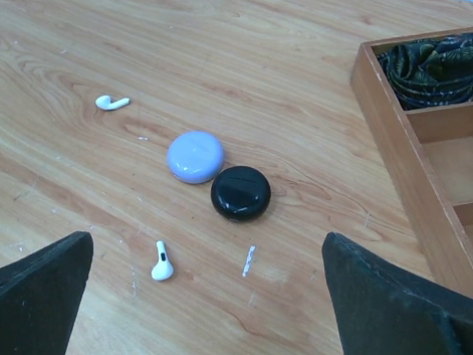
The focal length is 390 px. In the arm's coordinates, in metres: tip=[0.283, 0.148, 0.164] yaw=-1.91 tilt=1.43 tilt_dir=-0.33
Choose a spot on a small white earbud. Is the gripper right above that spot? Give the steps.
Small white earbud: pixel (162, 272)
Spot straight below the gripper: (219, 333)
Offset right in the picture ≈ -0.043 m
Offset up in the picture ≈ 0.042 m
Picture right, in the arm's axes = (cos(yaw), sin(yaw)) = (cos(-1.91), sin(-1.91)) = (-0.333, -0.943)
Picture up, in the arm's axes = (-sin(yaw), cos(yaw)) = (0.943, -0.333)
Move = offset right × picture right + offset up × picture up = -0.043 × (-0.333, -0.943) + 0.042 × (0.943, -0.333) = (0.054, 0.027) m
Target = tip + move = (0.283, 0.148) + (0.054, 0.027) = (0.337, 0.175) m
Distance to move = √(0.054² + 0.027²) = 0.060 m
Lined up (within 0.02 m)? 0.060 ≥ 0.02, so no
